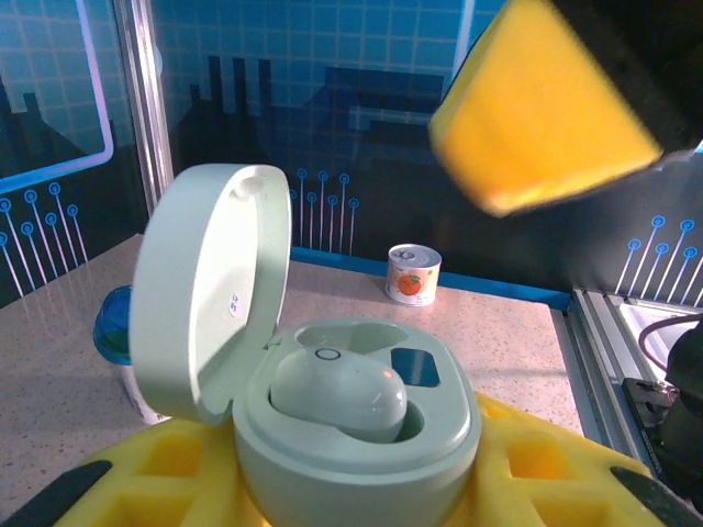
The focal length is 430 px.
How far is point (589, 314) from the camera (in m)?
0.60
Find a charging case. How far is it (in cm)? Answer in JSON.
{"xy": [309, 471], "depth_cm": 5.3}
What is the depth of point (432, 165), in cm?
64.7
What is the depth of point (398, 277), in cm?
59.0
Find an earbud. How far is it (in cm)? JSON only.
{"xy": [341, 389], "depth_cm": 6.4}
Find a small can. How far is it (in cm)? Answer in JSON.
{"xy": [413, 264], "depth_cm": 58.8}
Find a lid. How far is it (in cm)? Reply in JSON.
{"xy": [181, 310], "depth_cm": 5.1}
